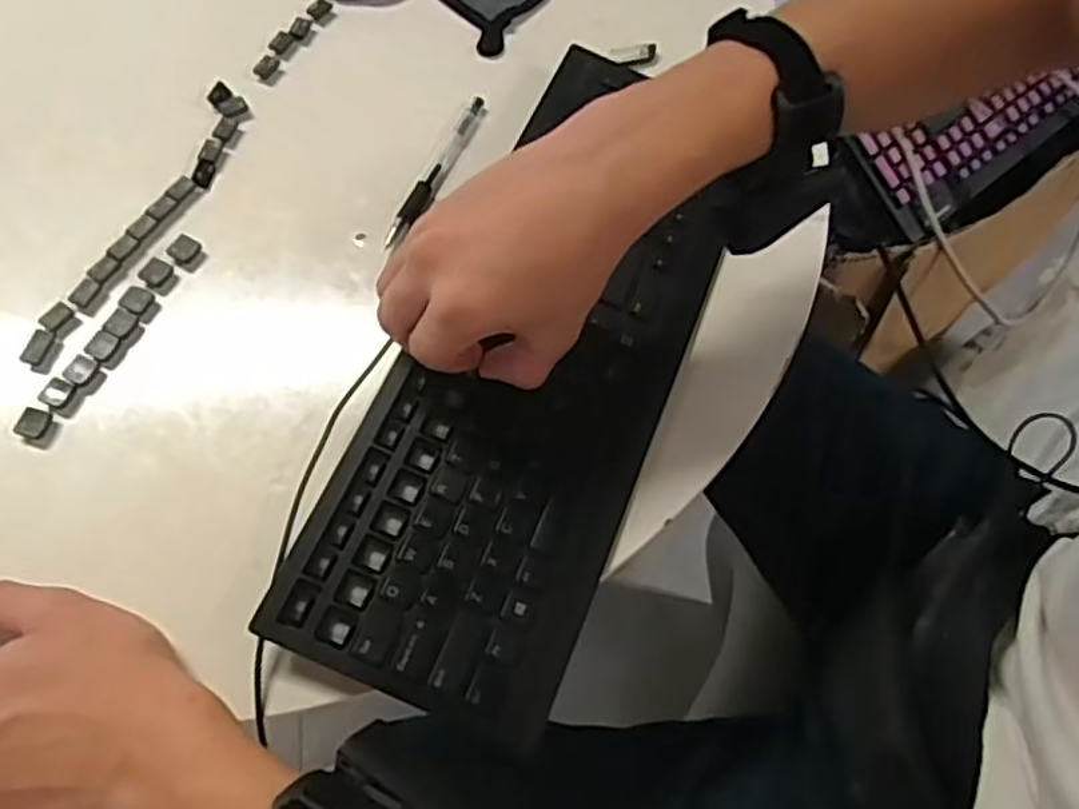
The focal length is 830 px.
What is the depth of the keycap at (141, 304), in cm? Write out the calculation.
Edge pixels: (124, 292), (156, 313)
Actual span across the view ≈ 2.2 cm
Span in pixels = √((156 − 124)² + (313 − 292)²) = 38 px
Depth = focal length × actual span / span in pixels = 830 × 2.2 / 38 = 48.1 cm
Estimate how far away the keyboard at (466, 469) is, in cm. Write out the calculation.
Edge pixels: (635, 70), (360, 683)
Actual span across the view ≈ 37.7 cm
Span in pixels = √((635 − 360)² + (683 − 70)²) = 672 px
Depth = focal length × actual span / span in pixels = 830 × 37.7 / 672 = 46.6 cm
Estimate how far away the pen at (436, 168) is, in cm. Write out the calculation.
Edge pixels: (483, 100), (386, 250)
Actual span across the view ≈ 11.3 cm
Span in pixels = √((483 − 386)² + (250 − 100)²) = 179 px
Depth = focal length × actual span / span in pixels = 830 × 11.3 / 179 = 52.4 cm
